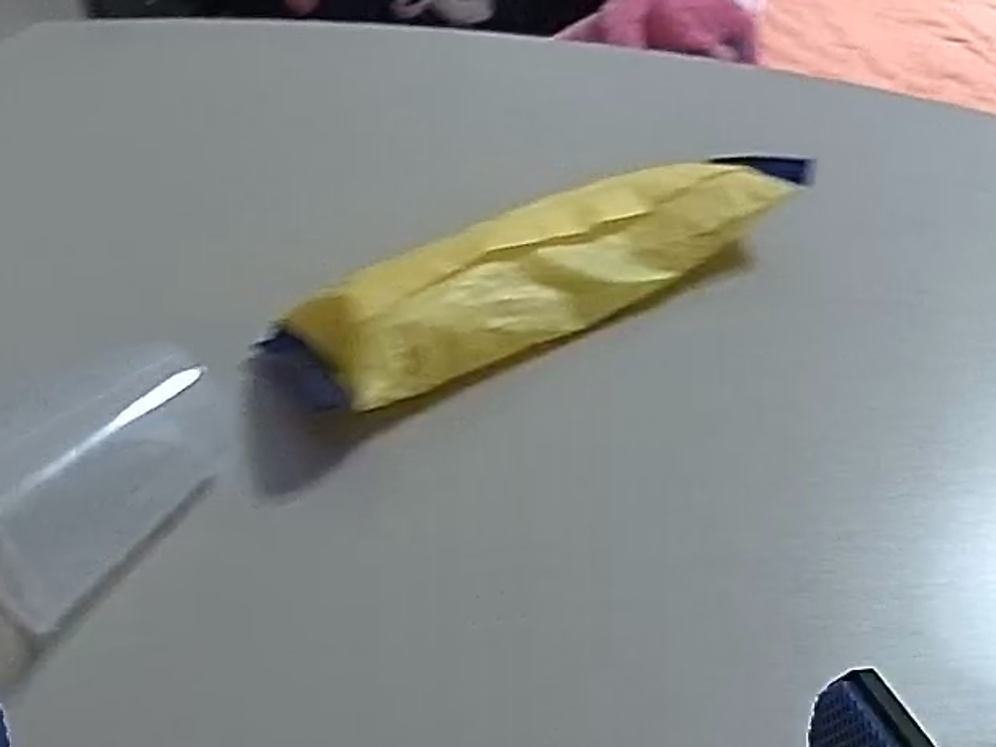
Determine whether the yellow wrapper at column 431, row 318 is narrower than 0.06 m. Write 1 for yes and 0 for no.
1

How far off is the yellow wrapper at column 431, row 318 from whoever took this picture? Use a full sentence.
The z-distance from the camera to the yellow wrapper at column 431, row 318 is 22.3 cm.

